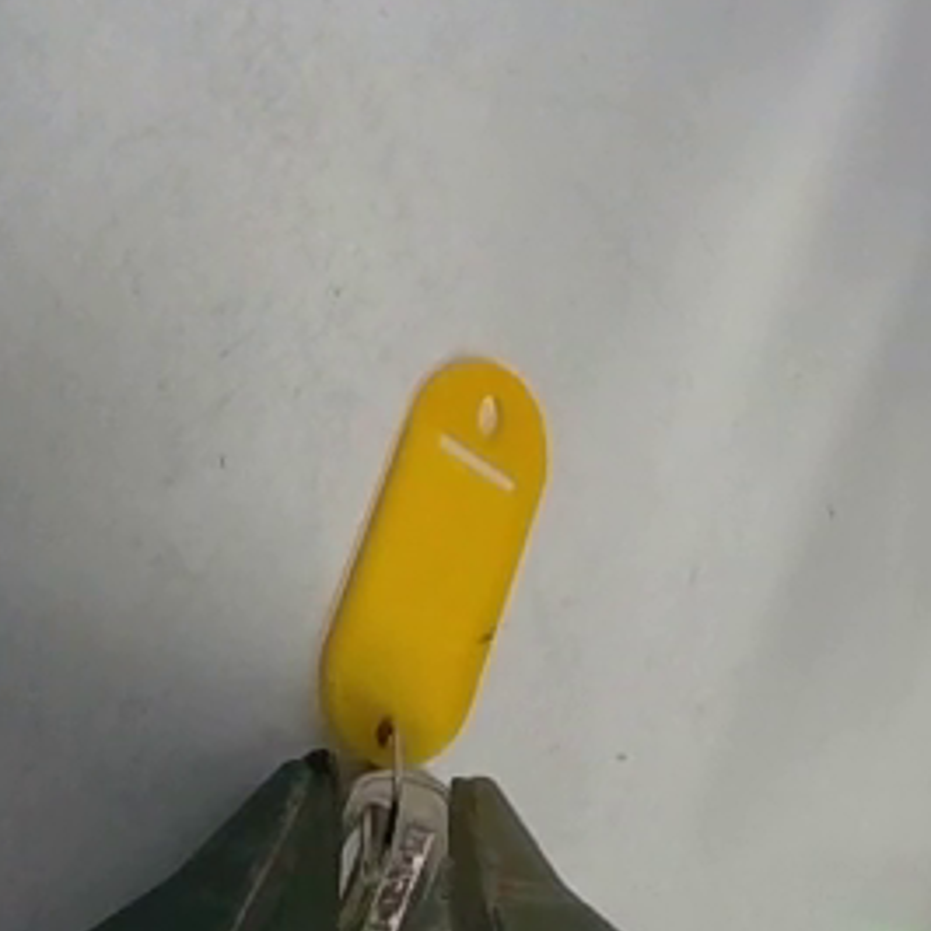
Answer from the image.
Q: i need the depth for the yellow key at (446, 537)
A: Roughly 15.9 cm.
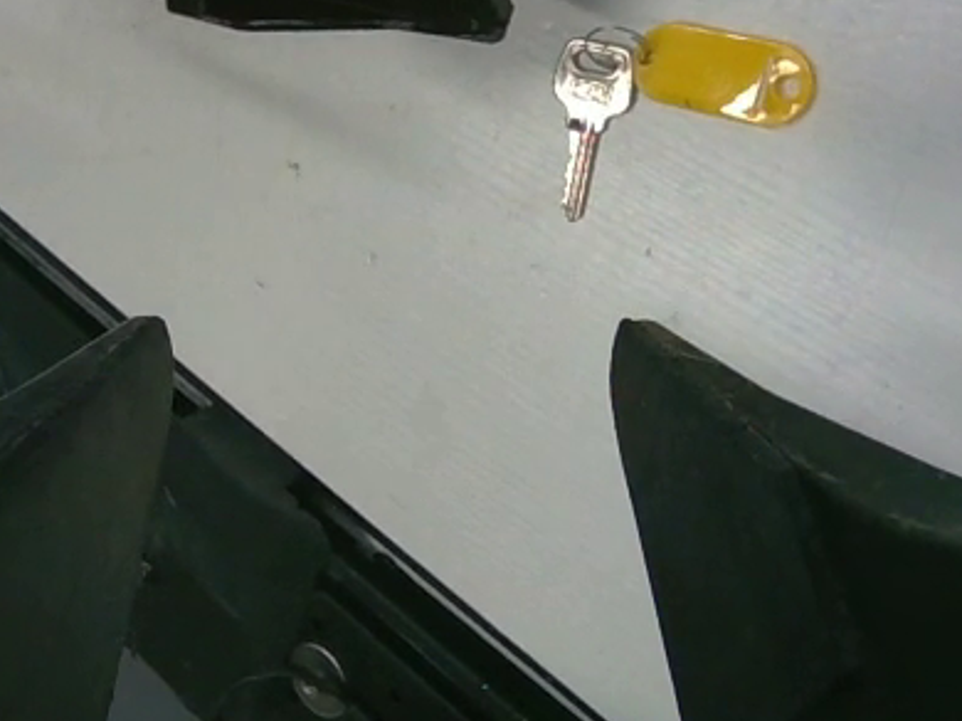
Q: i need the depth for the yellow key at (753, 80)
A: Roughly 25.3 cm.
